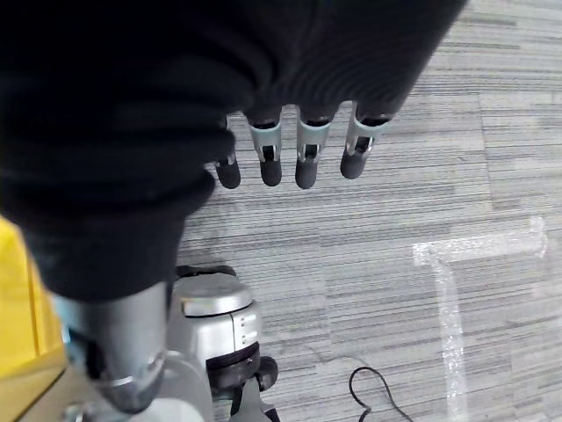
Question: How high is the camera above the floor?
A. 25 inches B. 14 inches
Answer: A.

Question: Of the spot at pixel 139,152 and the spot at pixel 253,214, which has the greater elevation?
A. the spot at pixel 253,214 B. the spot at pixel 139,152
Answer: B.

